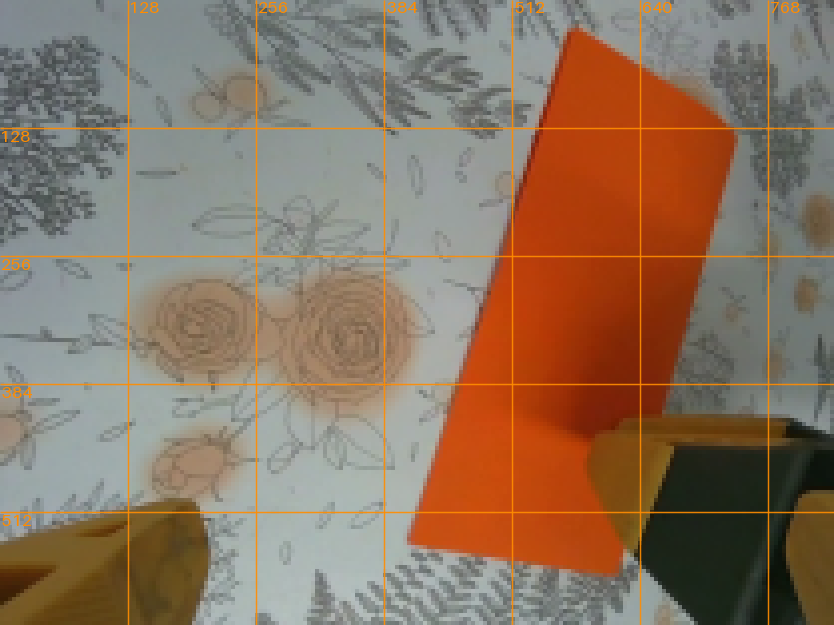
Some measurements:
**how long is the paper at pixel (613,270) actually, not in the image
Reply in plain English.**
I make the paper at pixel (613,270) about 200 millimeters.

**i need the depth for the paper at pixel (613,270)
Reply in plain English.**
About 241 millimeters.

